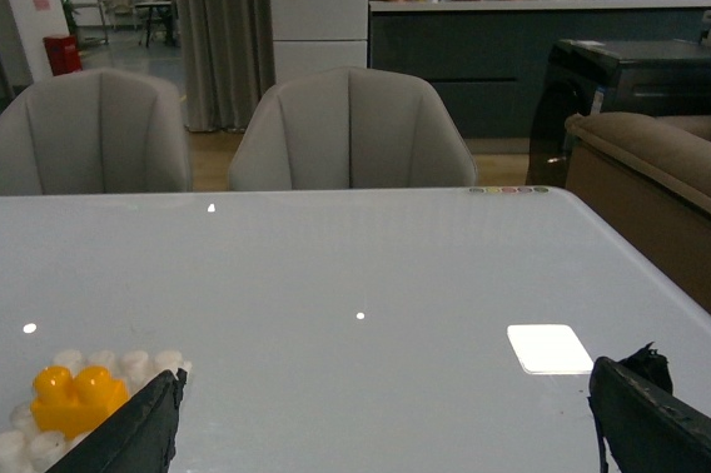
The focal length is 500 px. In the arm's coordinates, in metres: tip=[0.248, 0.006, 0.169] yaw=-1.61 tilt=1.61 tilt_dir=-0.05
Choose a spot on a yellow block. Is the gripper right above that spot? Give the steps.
Yellow block: pixel (74, 399)
Where the gripper would land: below the image
Error right in the image ~ -0.203 m
Error up in the image ~ 0.207 m
Image right, in the arm's axes = (cos(yaw), sin(yaw)) = (cos(-1.61), sin(-1.61)) = (-0.039, -0.999)
Image up, in the arm's axes = (-sin(yaw), cos(yaw)) = (0.999, -0.039)
Move = error right * image right + error up * image up = -0.203 * (-0.039, -0.999) + 0.207 * (0.999, -0.039) = (0.215, 0.195) m
Target = tip + move = (0.248, 0.006) + (0.215, 0.195) = (0.463, 0.201) m
Distance to move = sqrt(0.215**2 + 0.195**2) = 0.290 m
Lined up (within 0.02 m)? 0.290 >= 0.02, so no
